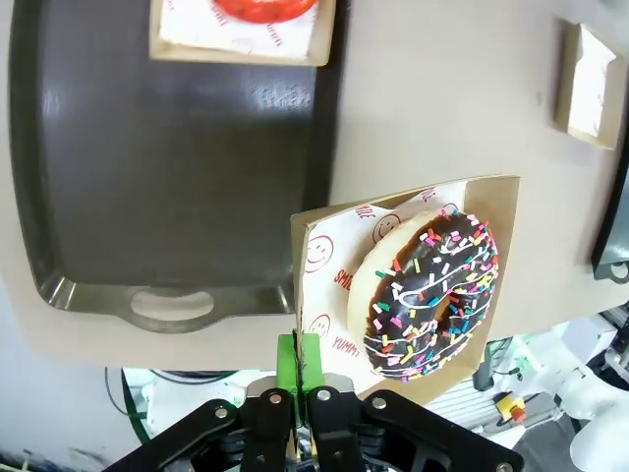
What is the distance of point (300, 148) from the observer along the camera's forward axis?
30.2cm

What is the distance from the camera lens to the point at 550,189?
0.394 metres

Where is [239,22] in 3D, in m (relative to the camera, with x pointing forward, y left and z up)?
(0.242, 0.059, 0.173)

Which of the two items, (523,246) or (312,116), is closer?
(312,116)

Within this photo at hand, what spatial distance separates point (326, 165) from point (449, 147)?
138mm

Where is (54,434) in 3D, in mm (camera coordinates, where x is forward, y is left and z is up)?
(1525, 1592, -1187)

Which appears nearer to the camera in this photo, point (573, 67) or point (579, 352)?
point (573, 67)

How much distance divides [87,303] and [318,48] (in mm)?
315

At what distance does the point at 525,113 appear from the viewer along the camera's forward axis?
0.340m

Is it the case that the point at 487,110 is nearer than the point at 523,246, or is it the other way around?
the point at 487,110

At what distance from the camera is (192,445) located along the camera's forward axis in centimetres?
7.8

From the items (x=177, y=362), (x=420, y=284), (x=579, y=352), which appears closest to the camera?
(x=420, y=284)

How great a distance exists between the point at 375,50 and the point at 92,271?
0.340m

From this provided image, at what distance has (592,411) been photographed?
1.797 ft

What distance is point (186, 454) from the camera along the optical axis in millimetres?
75

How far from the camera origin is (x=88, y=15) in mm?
210

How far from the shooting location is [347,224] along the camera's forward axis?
5.17 inches

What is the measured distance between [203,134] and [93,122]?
0.100 metres

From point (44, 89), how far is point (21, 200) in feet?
0.327

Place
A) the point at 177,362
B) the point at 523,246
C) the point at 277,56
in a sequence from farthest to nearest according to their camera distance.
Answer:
the point at 523,246 → the point at 177,362 → the point at 277,56

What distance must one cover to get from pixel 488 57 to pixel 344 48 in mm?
170

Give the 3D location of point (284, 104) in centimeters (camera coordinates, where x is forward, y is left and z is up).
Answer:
(28.4, 2.5, 11.4)

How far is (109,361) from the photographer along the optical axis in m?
0.353
